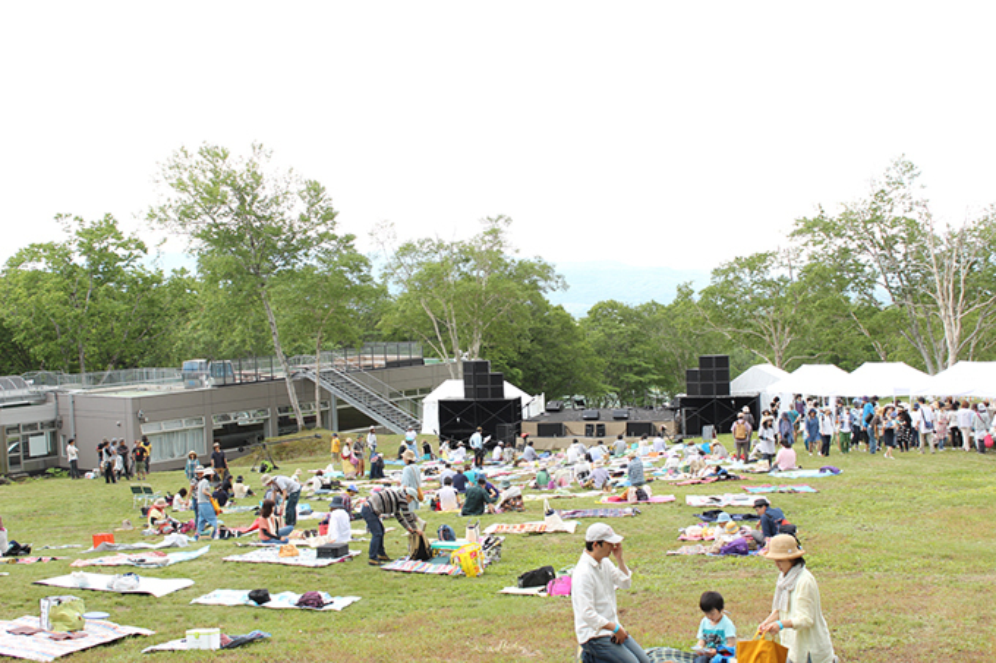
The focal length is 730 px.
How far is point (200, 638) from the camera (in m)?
7.137
